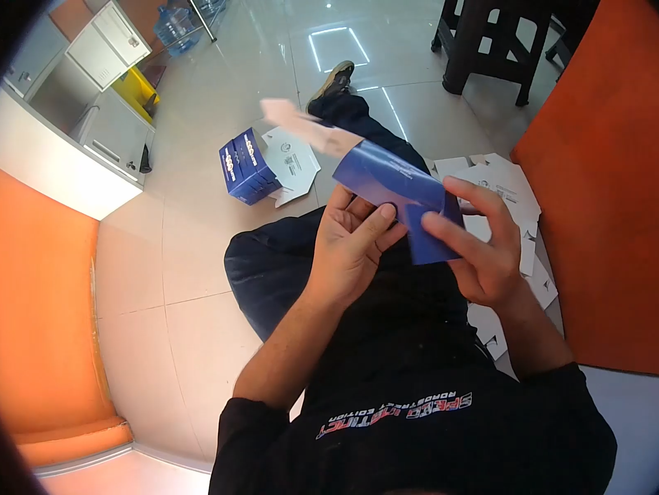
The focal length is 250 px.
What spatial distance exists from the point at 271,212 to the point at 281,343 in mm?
506

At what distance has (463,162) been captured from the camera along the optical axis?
0.65 m

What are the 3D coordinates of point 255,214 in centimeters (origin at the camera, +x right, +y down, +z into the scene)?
(-22.0, -9.9, 72.6)

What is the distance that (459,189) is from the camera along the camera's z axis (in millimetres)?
177

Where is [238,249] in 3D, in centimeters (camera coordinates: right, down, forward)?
(-21.4, 0.4, 56.4)

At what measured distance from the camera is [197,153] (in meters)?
0.90

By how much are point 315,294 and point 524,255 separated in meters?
0.58

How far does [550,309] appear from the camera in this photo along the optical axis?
0.50m

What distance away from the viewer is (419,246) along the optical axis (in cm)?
18.5

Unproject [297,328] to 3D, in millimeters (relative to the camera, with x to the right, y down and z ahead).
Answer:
(-35, 86, 258)

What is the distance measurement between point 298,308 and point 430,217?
0.16 meters

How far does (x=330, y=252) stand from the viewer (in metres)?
0.24

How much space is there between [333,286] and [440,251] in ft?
0.34

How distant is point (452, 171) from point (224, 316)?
80.5 centimetres

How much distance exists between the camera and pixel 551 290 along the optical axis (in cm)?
50.4

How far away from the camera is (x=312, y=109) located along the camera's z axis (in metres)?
0.68

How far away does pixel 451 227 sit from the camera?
7.07 inches
